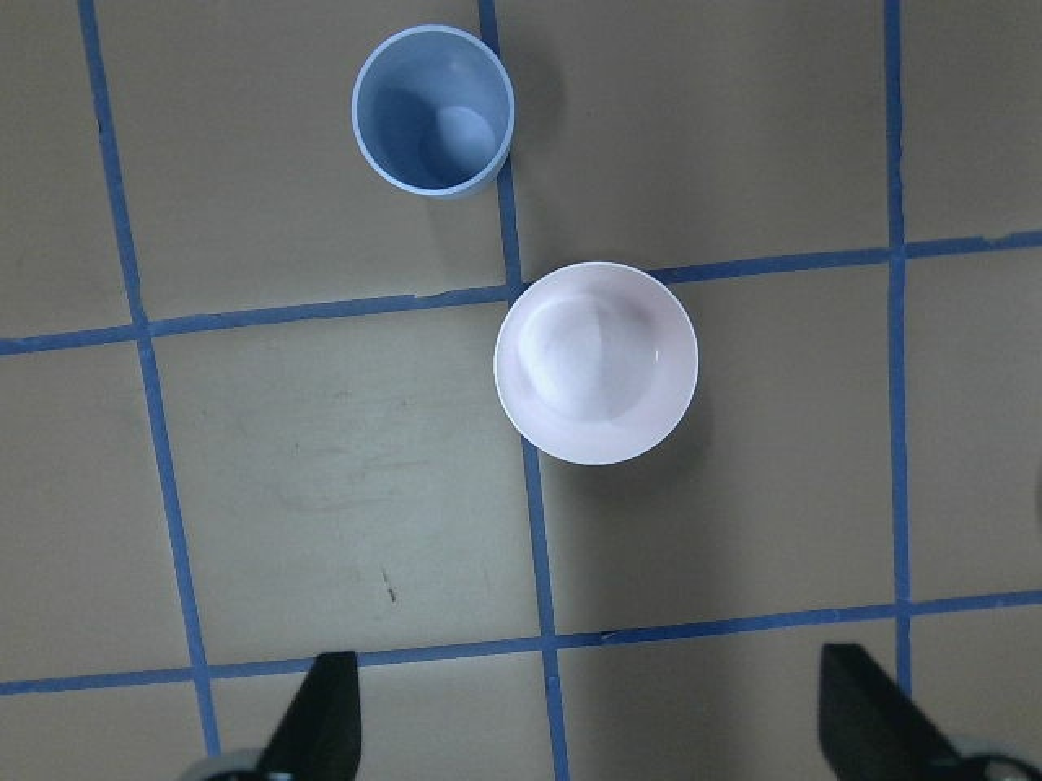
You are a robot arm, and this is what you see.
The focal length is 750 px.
Operator: Let me know whether the pink bowl exceeds 0.07 meters in width. Return JSON.
Robot: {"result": true}
Operator: Could you work out the distance between the table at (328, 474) and the blue cup at (432, 109)? Measure in meters. Return JSON.
Robot: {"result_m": 0.242}
Operator: Along the viewing direction, how far away is the blue cup? Measure in meters. Return JSON.
Robot: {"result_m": 0.459}
